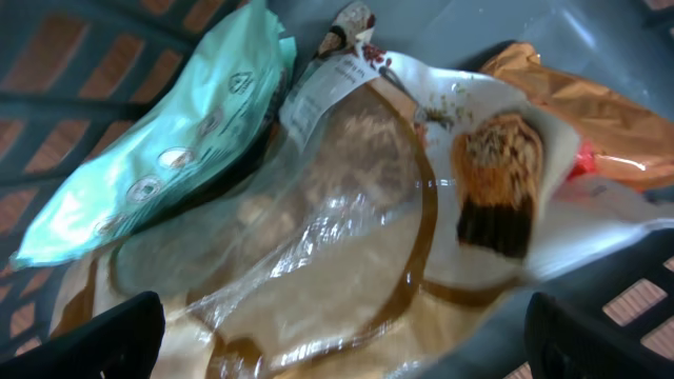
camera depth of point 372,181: 111 mm
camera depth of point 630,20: 155 mm
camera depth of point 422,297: 97 mm
